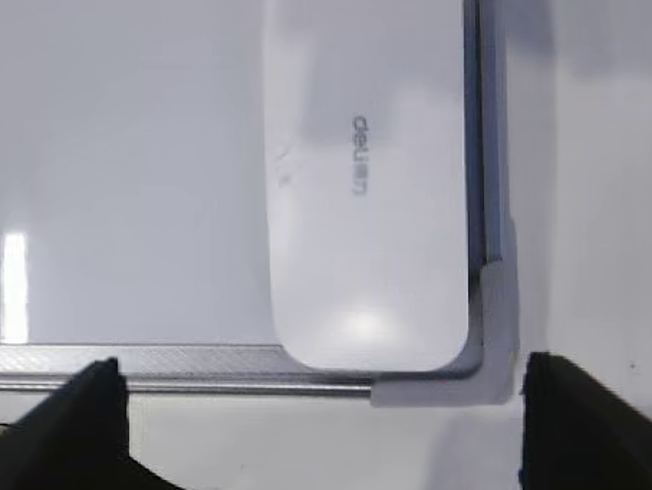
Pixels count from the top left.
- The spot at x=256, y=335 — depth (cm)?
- Its depth is about 25.3 centimeters.
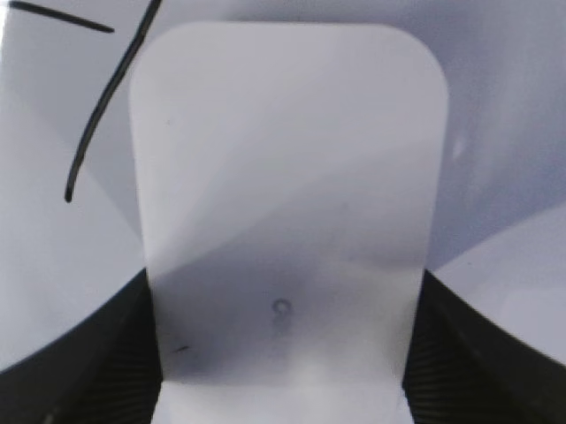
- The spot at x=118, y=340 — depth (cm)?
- Its depth is about 8.1 centimeters.
